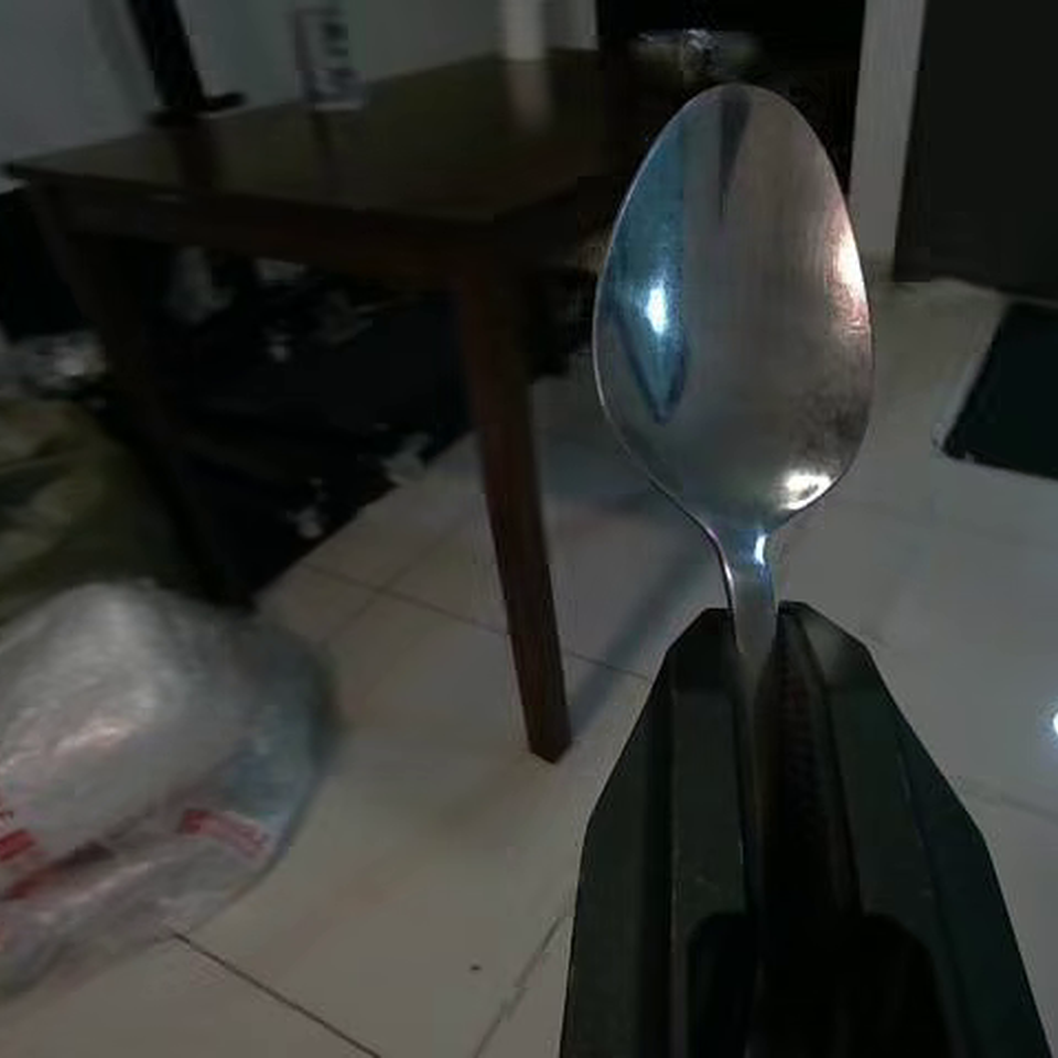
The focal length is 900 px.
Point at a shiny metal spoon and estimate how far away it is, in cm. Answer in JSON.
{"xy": [732, 331], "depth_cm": 11.8}
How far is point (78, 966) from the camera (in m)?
0.937
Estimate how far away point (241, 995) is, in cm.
91.5
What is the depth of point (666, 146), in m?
0.123
